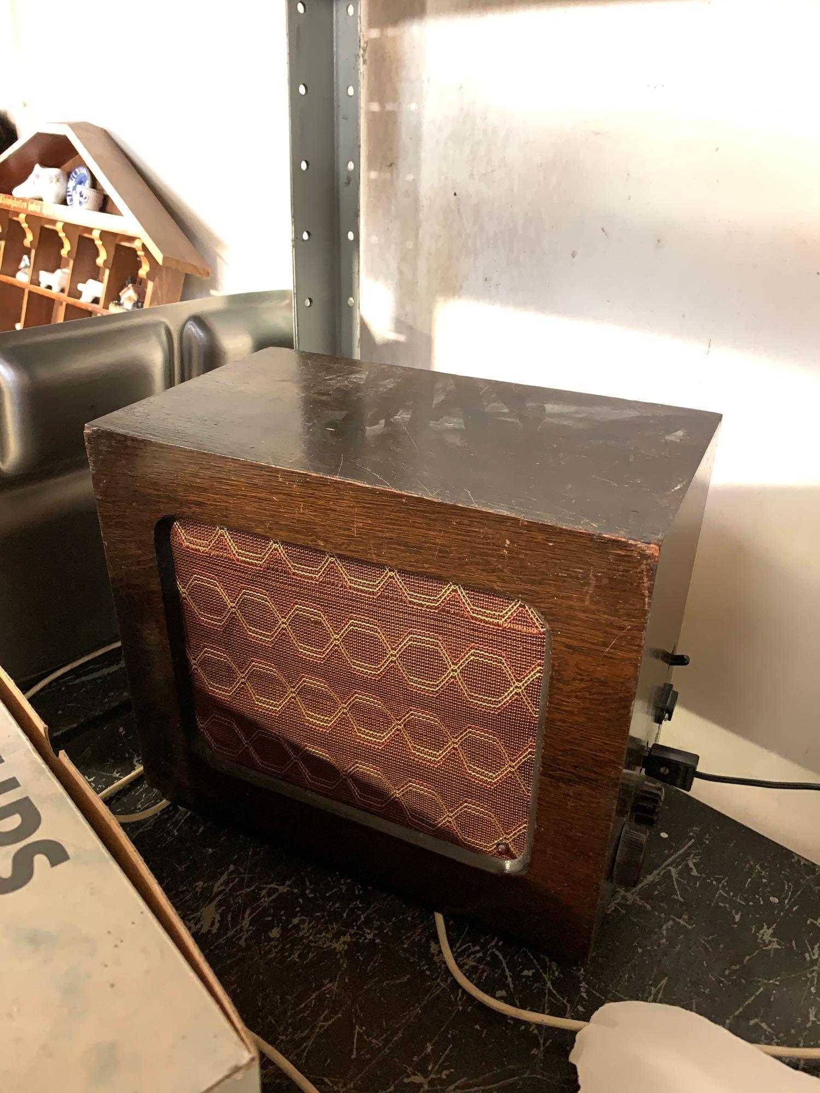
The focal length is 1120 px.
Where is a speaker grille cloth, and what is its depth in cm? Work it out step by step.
Location: (364, 684)
Edges: (177, 582), (531, 773)
Span in pixels = sqrt((531 - 177)^2 + (773 - 582)^2) = 402 px
True span ≈ 23.7 cm
Distance from the camera = focal length * true span / span in pixels = 1120 * 23.7 / 402 = 66.0 cm
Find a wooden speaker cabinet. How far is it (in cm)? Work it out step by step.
Location: (405, 620)
Edges: (91, 427), (655, 794)
Span in pixels = sqrt((655 - 91)^2 + (794 - 427)^2) = 673 px
True span ≈ 39.2 cm
Distance from the camera = focal length * true span / span in pixels = 1120 * 39.2 / 673 = 65.2 cm
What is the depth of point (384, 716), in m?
0.66
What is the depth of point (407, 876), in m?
0.70
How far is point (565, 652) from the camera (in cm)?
57.6
